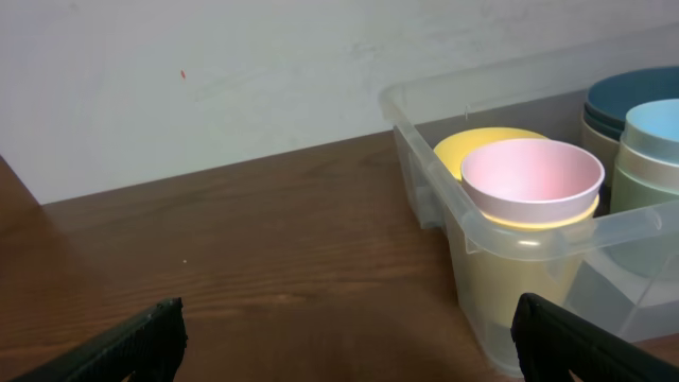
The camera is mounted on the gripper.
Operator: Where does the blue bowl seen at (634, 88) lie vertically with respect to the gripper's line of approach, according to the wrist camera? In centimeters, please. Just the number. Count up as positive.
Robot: 1.3
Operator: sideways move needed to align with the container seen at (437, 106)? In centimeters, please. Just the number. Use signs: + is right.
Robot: 10.6
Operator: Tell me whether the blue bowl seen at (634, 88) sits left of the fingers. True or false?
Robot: False
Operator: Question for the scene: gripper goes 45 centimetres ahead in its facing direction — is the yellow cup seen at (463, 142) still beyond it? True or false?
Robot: False
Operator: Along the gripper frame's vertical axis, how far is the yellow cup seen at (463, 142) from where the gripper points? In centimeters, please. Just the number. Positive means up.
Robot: -5.0
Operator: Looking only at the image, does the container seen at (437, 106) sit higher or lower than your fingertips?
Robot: Higher
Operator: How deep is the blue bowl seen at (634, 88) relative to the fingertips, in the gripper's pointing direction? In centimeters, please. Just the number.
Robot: 29.6
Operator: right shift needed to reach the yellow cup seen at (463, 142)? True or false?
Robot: True
